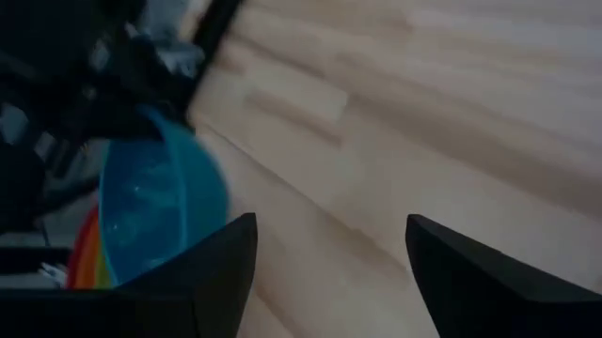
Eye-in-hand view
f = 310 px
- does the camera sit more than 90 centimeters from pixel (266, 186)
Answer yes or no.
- No.
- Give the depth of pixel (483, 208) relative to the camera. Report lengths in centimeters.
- 26.3 centimeters.
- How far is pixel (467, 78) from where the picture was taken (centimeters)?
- 29.5 centimeters.
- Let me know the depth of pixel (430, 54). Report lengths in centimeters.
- 32.3 centimeters.
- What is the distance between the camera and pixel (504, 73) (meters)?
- 0.277 meters.
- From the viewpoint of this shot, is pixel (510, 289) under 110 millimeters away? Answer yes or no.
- Yes.
